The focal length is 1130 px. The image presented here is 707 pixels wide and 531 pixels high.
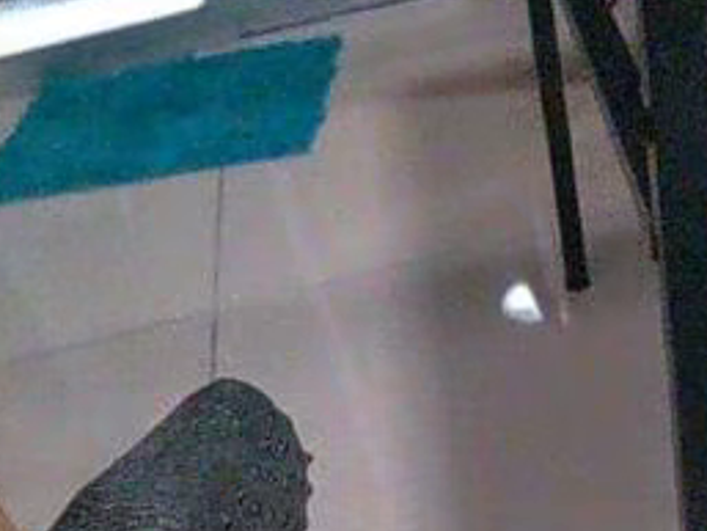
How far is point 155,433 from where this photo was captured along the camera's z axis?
9.8 centimetres

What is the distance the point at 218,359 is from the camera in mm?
1226

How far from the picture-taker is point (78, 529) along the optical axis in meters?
0.077

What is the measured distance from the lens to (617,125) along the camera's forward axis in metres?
0.497

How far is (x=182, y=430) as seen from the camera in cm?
9.0
